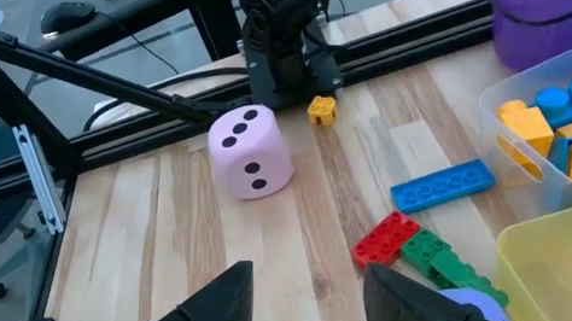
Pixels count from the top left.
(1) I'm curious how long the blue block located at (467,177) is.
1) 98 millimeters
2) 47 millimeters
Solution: 1
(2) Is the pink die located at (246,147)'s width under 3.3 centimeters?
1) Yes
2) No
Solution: 2
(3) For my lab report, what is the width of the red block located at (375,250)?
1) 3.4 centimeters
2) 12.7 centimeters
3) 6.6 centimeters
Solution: 1
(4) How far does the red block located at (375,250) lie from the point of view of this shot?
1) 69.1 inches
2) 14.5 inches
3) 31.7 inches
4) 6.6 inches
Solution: 2
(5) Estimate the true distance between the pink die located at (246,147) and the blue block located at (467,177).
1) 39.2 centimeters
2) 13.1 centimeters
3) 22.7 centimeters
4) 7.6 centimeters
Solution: 3
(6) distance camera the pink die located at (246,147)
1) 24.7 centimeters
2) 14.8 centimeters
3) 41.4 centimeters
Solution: 3
